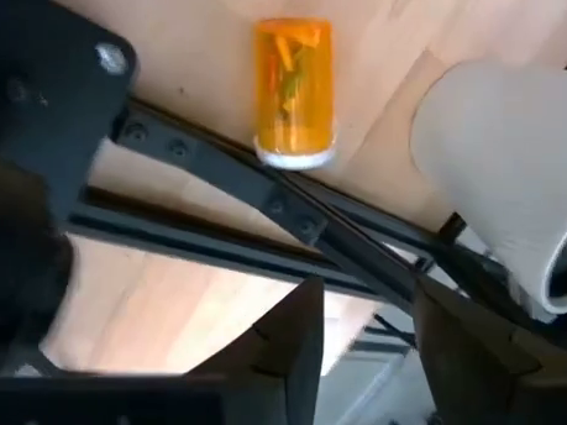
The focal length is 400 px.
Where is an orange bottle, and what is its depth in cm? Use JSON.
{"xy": [293, 48], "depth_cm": 19.6}
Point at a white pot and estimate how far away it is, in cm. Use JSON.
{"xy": [529, 134], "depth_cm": 21.6}
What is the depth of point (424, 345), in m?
0.09
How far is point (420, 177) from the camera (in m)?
0.32
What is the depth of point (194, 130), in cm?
21.7
